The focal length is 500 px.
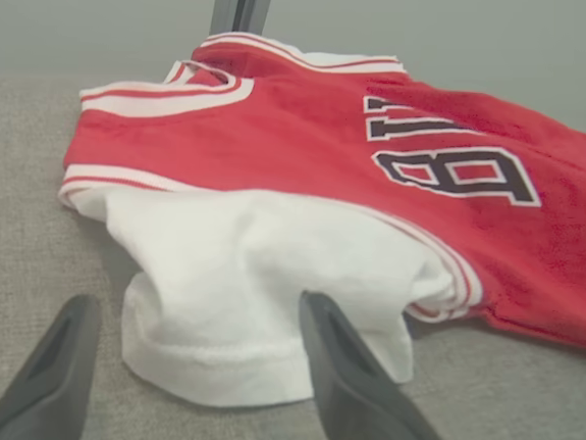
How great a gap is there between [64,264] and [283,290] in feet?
0.24

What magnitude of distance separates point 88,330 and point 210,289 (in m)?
0.05

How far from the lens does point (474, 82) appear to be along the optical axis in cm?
83.6

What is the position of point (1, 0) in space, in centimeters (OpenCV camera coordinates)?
(-29.0, -22.2, 48.1)

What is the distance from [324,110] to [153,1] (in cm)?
37.6

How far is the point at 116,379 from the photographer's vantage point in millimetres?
130

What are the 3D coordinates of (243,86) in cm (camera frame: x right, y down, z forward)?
(-2.8, -7.2, 28.1)

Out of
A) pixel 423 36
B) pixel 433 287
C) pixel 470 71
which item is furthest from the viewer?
pixel 470 71

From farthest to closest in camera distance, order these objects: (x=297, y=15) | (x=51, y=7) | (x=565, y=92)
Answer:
(x=565, y=92), (x=297, y=15), (x=51, y=7)

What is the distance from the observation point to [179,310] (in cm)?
12.2

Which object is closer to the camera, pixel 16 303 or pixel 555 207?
pixel 16 303

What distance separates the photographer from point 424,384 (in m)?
0.16

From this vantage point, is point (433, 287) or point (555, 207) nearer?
point (433, 287)

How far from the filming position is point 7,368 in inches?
4.79

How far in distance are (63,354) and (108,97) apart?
0.18 m

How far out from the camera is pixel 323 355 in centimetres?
8.8

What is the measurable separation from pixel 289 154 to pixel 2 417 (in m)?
0.19

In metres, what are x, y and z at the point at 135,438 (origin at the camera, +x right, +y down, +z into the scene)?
(-0.040, 0.056, 0.119)

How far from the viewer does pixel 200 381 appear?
12.6 cm

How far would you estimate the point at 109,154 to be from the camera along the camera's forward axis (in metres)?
0.20

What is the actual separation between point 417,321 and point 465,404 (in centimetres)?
3.3

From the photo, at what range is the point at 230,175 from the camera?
0.21m

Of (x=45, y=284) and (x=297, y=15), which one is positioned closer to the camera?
(x=45, y=284)
